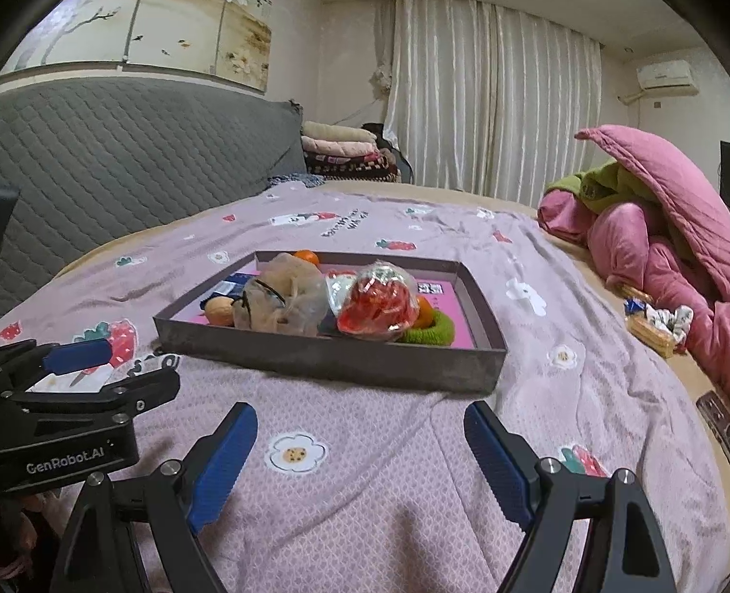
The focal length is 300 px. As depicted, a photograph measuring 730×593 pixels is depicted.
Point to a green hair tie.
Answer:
(431, 332)

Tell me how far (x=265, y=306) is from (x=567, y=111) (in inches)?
129.18

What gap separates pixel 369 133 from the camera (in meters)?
1.853

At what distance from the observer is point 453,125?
2345mm

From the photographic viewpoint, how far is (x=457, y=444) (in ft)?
0.528

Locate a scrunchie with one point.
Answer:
[660, 325]

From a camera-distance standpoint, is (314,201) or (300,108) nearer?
(314,201)

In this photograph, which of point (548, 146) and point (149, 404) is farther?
point (548, 146)

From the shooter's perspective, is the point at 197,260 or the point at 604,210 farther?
the point at 604,210

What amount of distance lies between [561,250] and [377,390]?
678 mm

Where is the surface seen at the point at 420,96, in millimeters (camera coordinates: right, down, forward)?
(515, -1886, 2282)

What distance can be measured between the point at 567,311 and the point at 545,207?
2.341 ft

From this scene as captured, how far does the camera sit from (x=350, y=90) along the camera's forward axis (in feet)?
7.865

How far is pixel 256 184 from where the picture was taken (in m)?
1.303

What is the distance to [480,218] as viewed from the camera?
0.799m

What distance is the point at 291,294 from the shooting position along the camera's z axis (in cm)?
23.4

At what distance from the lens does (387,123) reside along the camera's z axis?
2.437 metres

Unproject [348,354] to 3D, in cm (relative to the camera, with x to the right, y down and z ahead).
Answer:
(-1.2, 4.0, 20.2)

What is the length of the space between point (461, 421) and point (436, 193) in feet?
4.581
